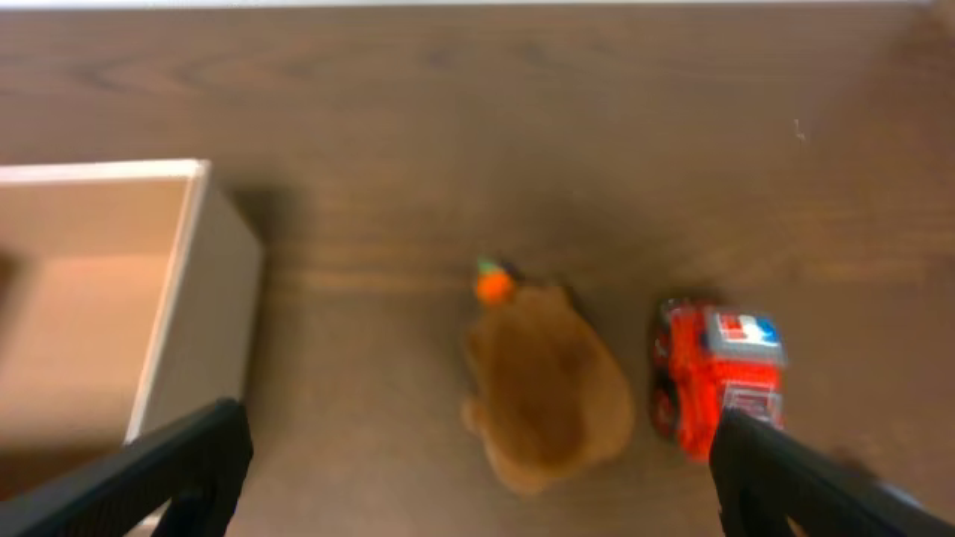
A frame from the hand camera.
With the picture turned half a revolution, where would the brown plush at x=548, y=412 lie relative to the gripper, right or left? left
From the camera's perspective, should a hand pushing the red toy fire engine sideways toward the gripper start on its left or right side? right
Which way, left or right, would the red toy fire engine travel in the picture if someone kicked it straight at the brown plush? left
